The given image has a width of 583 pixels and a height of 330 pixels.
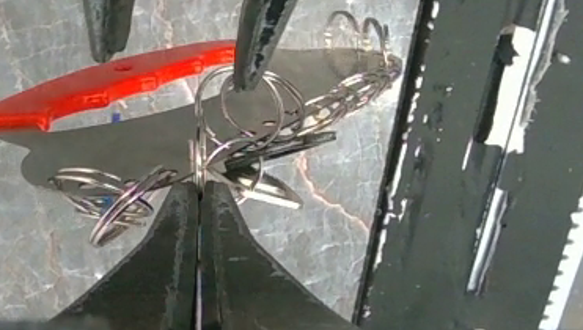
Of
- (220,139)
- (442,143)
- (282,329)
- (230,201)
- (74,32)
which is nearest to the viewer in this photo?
(282,329)

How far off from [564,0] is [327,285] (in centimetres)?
21.4

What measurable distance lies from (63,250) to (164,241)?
0.323 metres

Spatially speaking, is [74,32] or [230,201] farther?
[74,32]

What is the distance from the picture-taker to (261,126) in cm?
16.5

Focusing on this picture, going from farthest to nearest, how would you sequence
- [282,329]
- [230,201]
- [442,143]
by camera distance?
1. [442,143]
2. [230,201]
3. [282,329]

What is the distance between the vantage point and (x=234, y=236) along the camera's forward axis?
0.108 metres

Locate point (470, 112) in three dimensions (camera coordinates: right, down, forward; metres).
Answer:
(0.101, -0.031, 0.401)

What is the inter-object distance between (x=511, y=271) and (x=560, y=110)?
10.6cm

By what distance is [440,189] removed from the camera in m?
0.419

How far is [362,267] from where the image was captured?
0.436m

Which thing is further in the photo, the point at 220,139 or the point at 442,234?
the point at 442,234

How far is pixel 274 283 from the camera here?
0.091 metres

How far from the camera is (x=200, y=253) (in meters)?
0.103

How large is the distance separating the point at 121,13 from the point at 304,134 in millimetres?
62

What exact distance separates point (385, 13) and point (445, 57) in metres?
0.043

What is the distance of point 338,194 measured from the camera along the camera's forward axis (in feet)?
1.354

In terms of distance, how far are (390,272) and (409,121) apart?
0.326 ft

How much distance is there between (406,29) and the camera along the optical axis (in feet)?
1.235

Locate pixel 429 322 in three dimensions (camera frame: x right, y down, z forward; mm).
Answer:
(86, 99, 456)

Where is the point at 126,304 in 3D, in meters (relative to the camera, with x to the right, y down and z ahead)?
(-0.020, 0.017, 0.081)

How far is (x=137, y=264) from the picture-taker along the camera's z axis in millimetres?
95
